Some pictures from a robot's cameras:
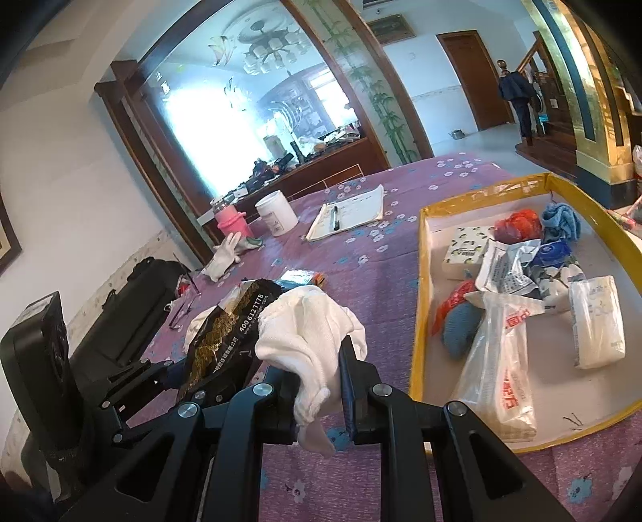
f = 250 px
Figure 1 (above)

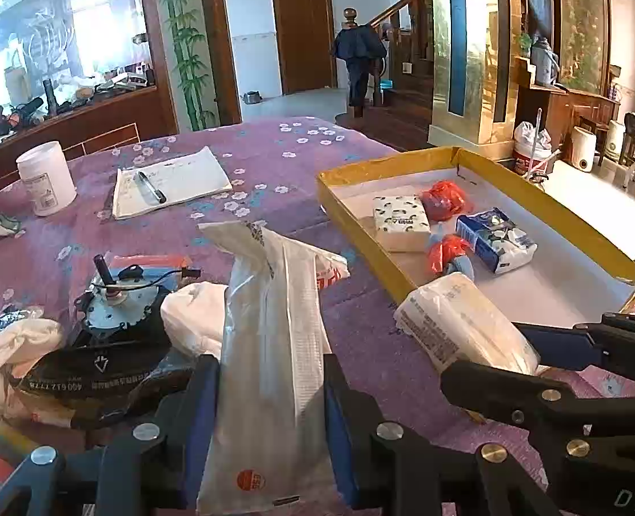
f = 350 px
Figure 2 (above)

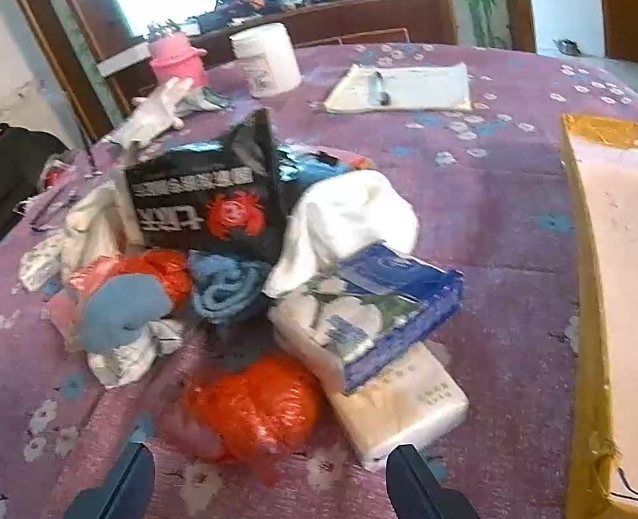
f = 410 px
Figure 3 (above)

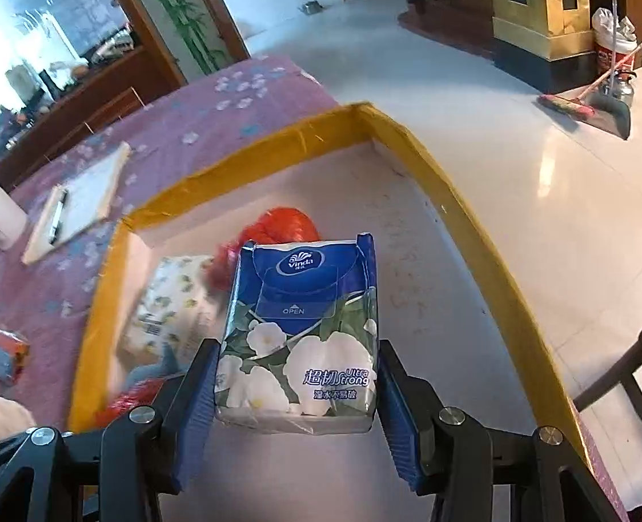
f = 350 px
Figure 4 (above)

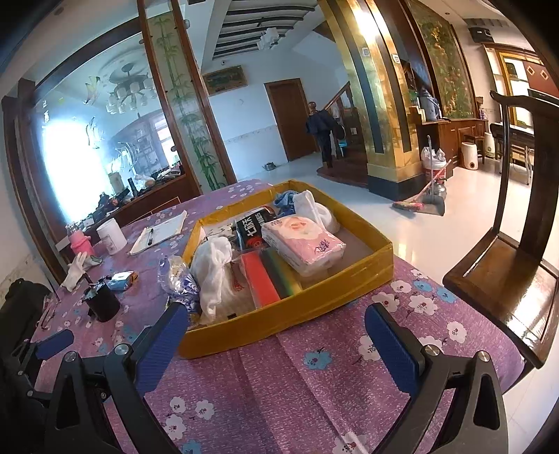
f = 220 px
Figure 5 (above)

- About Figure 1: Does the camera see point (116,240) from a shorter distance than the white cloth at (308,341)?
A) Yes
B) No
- B
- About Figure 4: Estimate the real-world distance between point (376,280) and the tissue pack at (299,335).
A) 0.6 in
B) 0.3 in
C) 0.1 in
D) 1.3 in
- D
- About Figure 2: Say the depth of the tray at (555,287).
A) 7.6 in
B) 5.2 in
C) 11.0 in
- C
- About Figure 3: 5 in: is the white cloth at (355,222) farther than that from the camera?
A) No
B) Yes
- B
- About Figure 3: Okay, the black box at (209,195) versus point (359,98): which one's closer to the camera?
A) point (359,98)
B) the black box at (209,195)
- B
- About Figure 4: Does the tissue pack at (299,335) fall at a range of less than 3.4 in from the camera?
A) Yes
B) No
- B
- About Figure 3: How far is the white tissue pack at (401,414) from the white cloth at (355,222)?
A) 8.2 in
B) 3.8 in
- B
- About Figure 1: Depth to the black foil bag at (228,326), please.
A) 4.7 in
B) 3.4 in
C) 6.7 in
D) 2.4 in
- C
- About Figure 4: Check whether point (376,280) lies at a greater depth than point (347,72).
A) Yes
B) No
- B
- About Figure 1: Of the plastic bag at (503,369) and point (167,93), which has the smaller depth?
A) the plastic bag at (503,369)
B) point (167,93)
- A
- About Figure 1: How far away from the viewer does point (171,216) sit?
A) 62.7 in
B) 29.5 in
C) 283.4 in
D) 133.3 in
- A
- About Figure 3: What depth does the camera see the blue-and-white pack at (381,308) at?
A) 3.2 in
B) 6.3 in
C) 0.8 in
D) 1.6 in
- B
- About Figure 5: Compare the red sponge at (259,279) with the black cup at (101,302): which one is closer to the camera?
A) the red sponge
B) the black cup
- A
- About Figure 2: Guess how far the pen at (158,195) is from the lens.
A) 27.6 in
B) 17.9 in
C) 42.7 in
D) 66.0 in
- B
